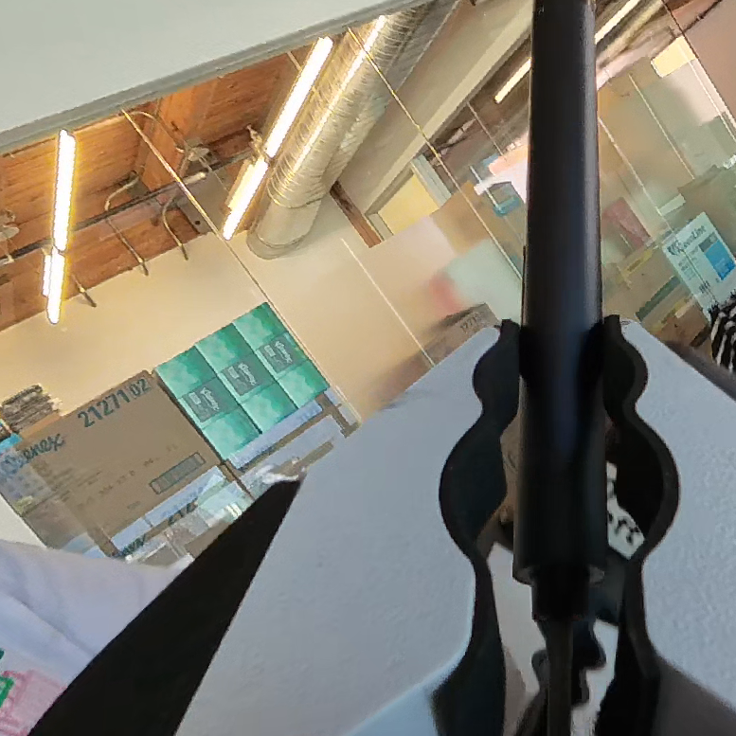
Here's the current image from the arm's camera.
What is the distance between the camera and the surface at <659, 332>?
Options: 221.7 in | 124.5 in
124.5 in
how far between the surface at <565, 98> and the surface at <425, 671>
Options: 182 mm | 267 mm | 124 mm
124 mm
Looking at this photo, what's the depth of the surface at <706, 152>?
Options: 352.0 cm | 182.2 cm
352.0 cm
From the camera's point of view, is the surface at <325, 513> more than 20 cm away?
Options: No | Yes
No
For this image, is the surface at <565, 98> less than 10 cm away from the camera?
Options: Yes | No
No
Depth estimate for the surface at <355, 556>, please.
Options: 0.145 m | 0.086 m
0.086 m
